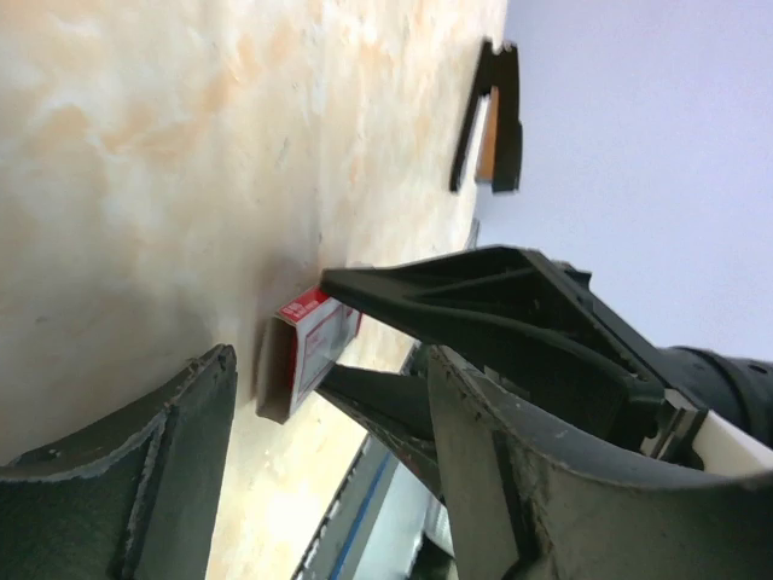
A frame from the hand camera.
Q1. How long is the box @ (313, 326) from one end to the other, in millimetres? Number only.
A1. 48

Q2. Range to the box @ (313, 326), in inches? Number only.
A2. 7.3

